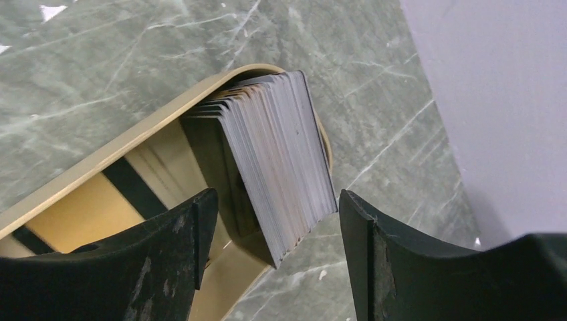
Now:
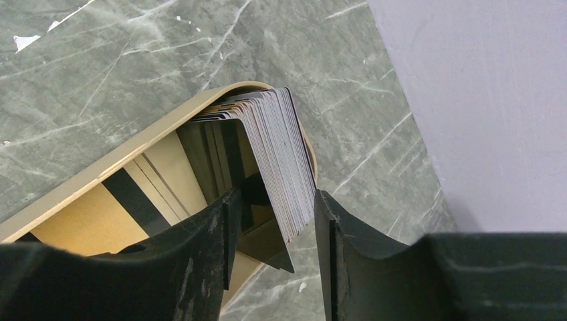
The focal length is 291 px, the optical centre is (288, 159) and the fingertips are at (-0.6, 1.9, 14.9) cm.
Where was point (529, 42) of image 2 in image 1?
out of view
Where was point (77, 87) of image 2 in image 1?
[103, 61]
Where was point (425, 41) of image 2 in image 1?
[453, 22]
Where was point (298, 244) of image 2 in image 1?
[319, 231]
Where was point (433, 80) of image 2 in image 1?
[459, 65]
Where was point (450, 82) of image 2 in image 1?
[478, 67]
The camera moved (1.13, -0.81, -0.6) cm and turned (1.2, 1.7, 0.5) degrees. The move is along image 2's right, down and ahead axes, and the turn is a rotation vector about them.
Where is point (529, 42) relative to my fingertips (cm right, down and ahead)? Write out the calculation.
In image 1: out of view, so can't triangulate
Estimated depth ~ 24.2 cm
Right of the camera ~ 20.3 cm
Down from the camera ~ -9.8 cm
From the fingertips = (right, down, depth) - fingertips = (20.3, -9.8, 24.2) - (-0.6, 1.9, 14.9) = (20.9, -11.7, 9.3) cm
Between the fingers? no
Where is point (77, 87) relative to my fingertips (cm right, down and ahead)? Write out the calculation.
In image 1: (103, 61)
Lens distortion: small
Without the rotation = (103, 61) rotated by (-1.2, -1.7, -0.5) degrees = (91, 68)
Parallax in y = 68 - 87 = -19 px
Pixels from centre = 68 - 159 = -91 px
Depth = (focal length * move down - pixels from centre * move ahead) / parallax = (291 * (-0.81) - (-91) * (-0.6)) / (-19) = (-235.71 - 54.6) / (-19) = -290.31 / (-19) = 15.3 cm
Right of the camera = (x - centre x) * depth / focal length = (77 - 288) * 15.3 / 291 = -11.1 cm
Down from the camera = (y - centre y) * depth / focal length = (87 - 159) * 15.3 / 291 = -3.8 cm
From the fingertips = (right, down, depth) - fingertips = (-11.1, -3.8, 15.3) - (-0.6, 1.9, 14.9) = (-10.5, -5.7, 0.4) cm
Between the fingers? no
